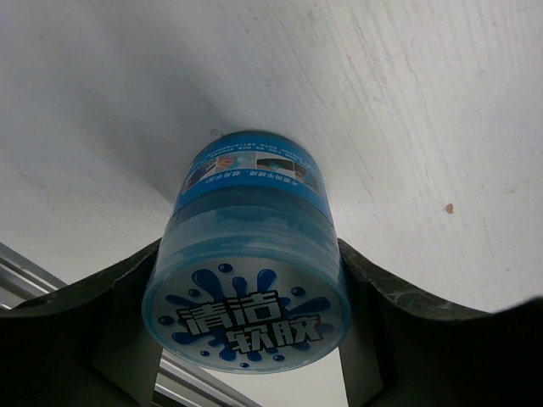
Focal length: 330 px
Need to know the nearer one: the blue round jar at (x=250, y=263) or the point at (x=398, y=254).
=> the blue round jar at (x=250, y=263)
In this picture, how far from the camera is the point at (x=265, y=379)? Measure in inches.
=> ~11.0 in
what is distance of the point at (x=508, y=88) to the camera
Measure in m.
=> ~0.129 m
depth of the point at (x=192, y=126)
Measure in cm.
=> ~13.8 cm
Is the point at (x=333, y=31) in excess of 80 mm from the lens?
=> yes
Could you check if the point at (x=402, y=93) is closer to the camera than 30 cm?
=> yes
